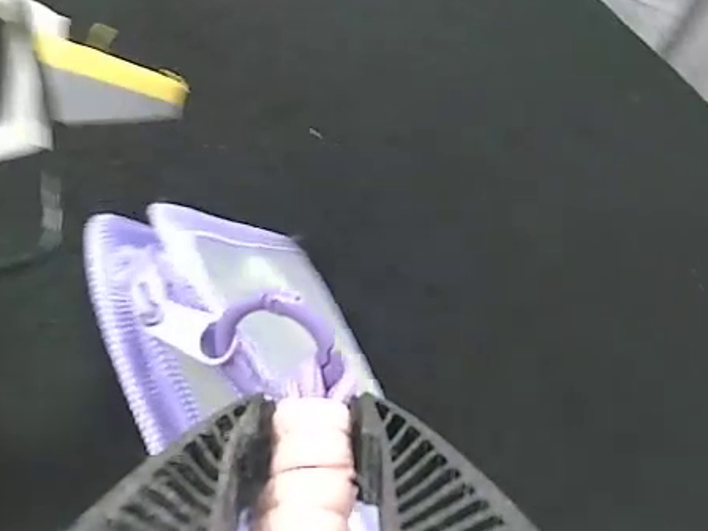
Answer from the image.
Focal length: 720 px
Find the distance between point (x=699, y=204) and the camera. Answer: It's about 44.7 centimetres away.
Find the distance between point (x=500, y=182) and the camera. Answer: It's about 42.3 centimetres away.
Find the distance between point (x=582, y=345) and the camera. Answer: It's about 39.4 centimetres away.
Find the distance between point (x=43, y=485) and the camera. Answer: It's about 31.3 centimetres away.
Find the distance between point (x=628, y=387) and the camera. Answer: It's about 39.0 centimetres away.
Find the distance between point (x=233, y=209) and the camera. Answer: It's about 38.2 centimetres away.
